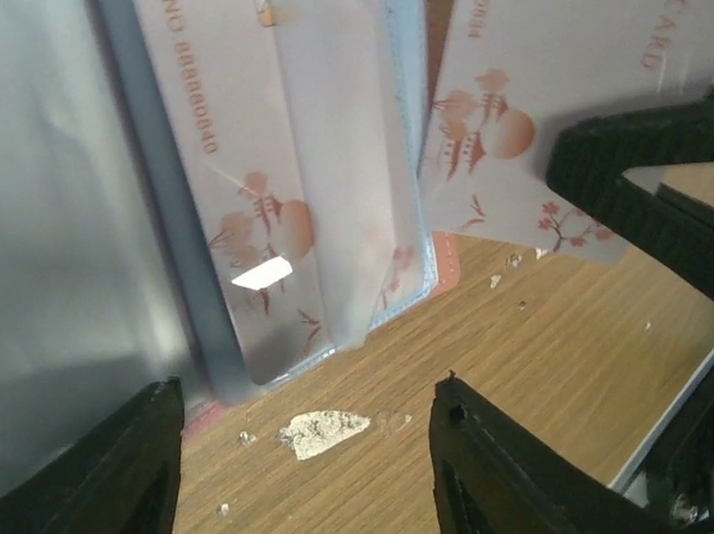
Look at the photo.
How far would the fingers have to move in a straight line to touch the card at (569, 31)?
0.096 m.
